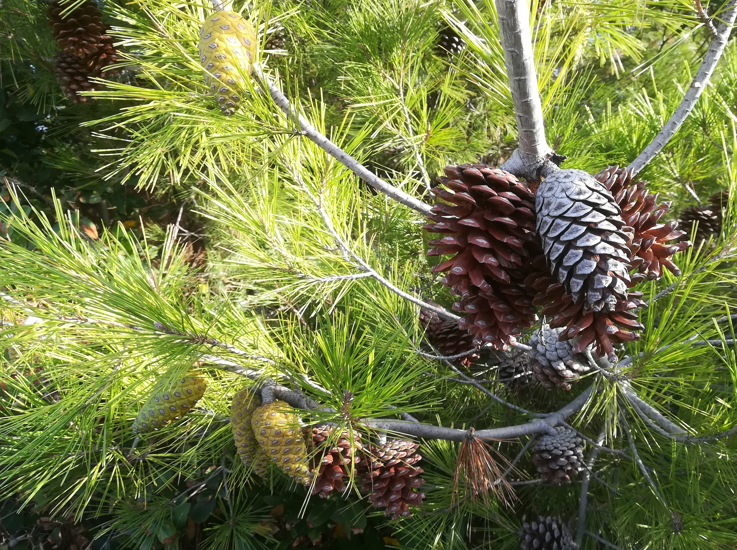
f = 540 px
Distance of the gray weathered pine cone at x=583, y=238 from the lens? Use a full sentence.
Seen from the camera, the gray weathered pine cone at x=583, y=238 lies at a depth of 288 mm.
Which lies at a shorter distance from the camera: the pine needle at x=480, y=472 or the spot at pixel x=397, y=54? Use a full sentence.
From the camera's viewpoint, the closer of the pine needle at x=480, y=472 and the spot at pixel x=397, y=54 is the pine needle at x=480, y=472.
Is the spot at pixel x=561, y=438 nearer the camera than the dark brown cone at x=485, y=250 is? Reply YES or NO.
NO
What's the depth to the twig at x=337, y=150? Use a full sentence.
From the lens, the twig at x=337, y=150 is about 370 mm away.
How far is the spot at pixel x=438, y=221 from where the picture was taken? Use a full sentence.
The picture puts the spot at pixel x=438, y=221 at a depth of 340 mm.
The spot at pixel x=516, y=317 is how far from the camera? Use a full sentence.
From where the picture was taken, the spot at pixel x=516, y=317 is about 343 mm away.
